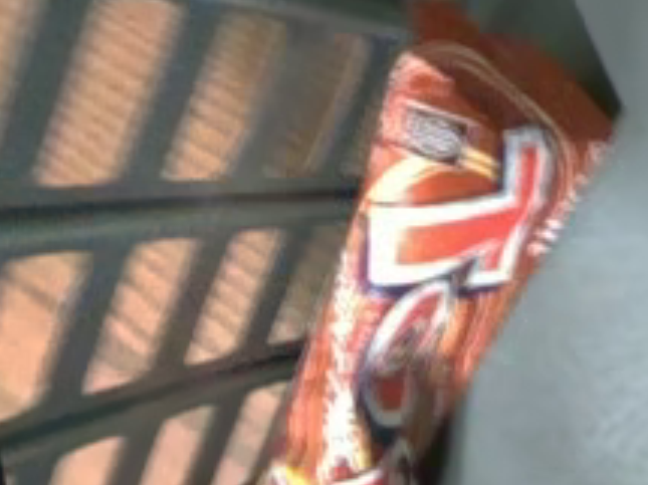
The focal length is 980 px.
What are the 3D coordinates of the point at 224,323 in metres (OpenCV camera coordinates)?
(-0.017, 0.014, 0.177)

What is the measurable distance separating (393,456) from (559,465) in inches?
1.46

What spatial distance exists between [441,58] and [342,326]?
2.01 inches

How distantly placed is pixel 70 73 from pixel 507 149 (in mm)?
78

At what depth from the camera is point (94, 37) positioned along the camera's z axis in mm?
119

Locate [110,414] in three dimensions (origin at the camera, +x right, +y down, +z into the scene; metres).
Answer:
(-0.034, 0.027, 0.164)

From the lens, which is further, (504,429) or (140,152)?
(504,429)

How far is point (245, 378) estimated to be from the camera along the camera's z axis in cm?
19.3

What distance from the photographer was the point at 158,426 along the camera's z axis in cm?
17.7

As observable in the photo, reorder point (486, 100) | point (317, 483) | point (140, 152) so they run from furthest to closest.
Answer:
1. point (317, 483)
2. point (486, 100)
3. point (140, 152)

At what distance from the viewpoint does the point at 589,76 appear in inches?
7.36

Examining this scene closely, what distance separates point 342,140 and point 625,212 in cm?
5.8

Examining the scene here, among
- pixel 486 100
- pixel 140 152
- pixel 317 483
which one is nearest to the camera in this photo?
pixel 140 152

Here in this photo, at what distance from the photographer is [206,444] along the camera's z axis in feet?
0.637

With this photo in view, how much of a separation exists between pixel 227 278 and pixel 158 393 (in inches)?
0.89

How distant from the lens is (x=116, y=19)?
120 mm

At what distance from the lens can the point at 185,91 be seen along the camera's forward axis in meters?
0.137

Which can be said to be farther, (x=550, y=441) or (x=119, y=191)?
(x=550, y=441)

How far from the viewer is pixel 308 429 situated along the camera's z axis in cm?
18.7

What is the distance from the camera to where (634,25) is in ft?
0.593

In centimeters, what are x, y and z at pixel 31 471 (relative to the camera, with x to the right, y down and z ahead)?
(-4.4, 3.4, 15.5)
